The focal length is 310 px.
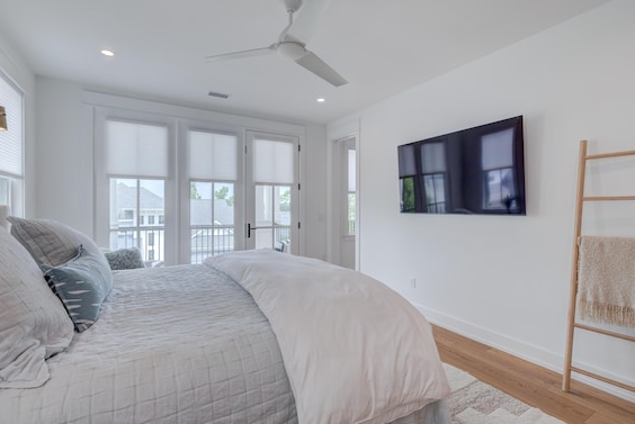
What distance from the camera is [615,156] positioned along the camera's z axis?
208cm

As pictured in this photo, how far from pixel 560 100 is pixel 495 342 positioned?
2.09 meters

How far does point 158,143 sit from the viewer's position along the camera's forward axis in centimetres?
403

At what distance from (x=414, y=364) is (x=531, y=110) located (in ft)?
7.74

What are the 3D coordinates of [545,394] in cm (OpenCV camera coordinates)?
(155, 124, 210)

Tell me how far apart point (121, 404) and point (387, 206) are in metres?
3.49

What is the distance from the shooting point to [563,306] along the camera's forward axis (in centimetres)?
237

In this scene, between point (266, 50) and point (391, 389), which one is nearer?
point (391, 389)

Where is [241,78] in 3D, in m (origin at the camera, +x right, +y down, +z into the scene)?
(-0.81, -1.43, 3.39)

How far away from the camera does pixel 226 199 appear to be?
4.49 m

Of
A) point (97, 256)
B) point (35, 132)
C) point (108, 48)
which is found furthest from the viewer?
point (35, 132)

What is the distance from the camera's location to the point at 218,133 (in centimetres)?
442

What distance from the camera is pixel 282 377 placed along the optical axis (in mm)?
1122

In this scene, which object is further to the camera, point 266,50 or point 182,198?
point 182,198

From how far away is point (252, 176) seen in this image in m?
4.69

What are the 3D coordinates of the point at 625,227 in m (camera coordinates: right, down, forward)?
(2.05, 0.11, 2.06)

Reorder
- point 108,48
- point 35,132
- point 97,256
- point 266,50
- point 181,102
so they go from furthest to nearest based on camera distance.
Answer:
1. point 181,102
2. point 35,132
3. point 108,48
4. point 266,50
5. point 97,256

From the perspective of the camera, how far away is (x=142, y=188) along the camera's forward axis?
3953 millimetres

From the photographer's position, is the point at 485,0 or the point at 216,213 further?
the point at 216,213

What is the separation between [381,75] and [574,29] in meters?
1.59

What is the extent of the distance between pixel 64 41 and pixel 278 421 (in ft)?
10.9

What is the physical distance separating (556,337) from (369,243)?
228cm

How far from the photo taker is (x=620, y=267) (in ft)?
6.38
